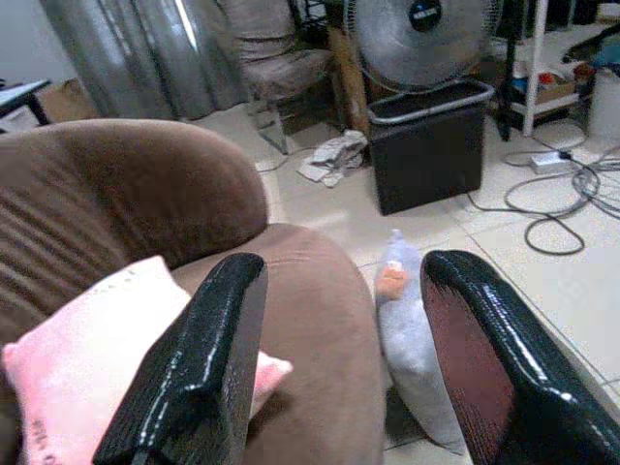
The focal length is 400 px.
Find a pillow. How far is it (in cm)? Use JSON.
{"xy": [72, 368], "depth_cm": 47.5}
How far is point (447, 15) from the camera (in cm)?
112.0
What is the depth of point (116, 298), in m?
0.561
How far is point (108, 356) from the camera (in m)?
0.471
